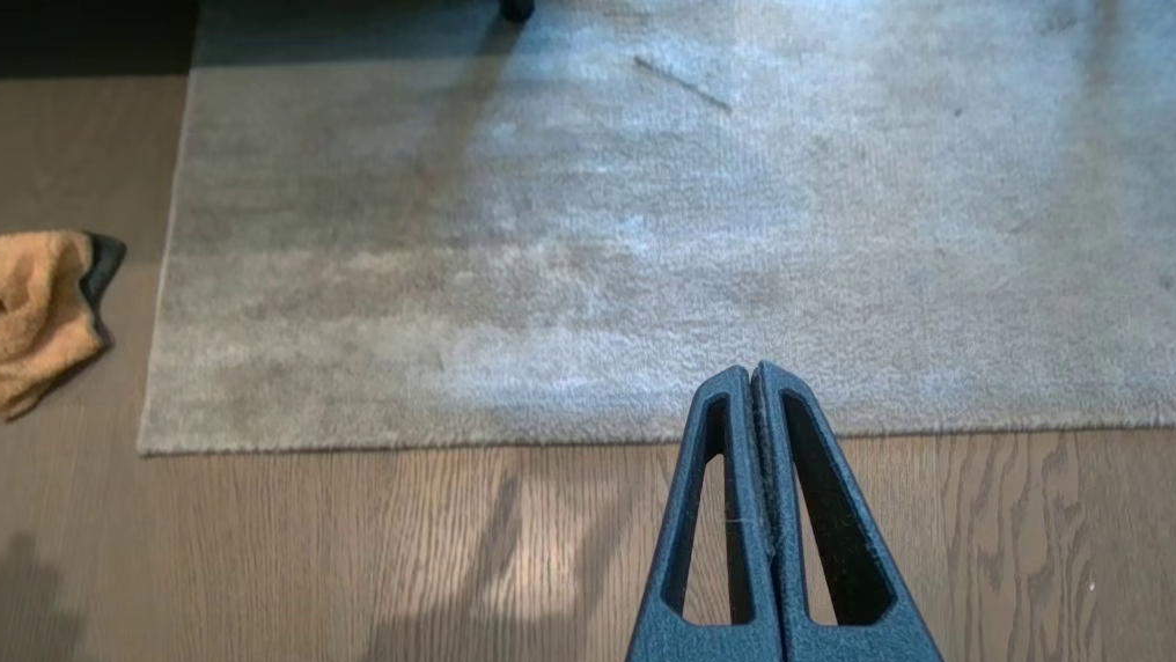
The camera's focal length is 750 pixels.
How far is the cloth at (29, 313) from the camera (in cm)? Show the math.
Physical size ≈ 17.8 cm
Edges: (10, 419), (44, 231)
Size in the image = sqrt((44 - 10)^2 + (419 - 231)^2) = 191 px
Distance from the camera = focal length * physical size / size in the image = 750 * 17.8 / 191 = 69.9 cm
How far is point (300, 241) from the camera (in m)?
0.720
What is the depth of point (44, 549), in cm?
67.3
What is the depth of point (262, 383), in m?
0.693
